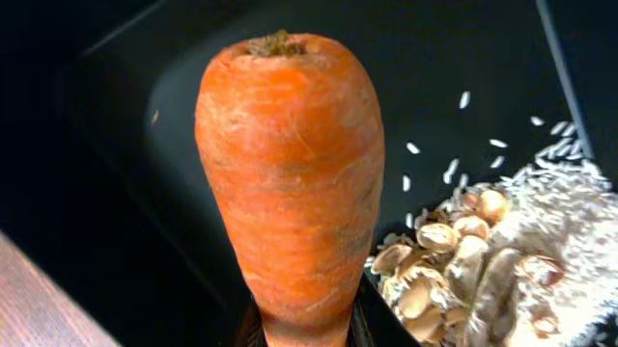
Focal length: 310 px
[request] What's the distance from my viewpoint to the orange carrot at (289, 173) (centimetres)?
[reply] Approximately 5.1 centimetres.
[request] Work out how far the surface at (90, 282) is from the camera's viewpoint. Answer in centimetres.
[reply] It's roughly 9.9 centimetres from the lens.
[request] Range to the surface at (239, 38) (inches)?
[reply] About 4.3 inches from the camera.
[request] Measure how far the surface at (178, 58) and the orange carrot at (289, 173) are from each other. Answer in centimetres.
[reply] ~8.4 centimetres
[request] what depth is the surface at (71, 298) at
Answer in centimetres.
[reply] Around 9.3 centimetres.
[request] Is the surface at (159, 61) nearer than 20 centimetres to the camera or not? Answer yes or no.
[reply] yes
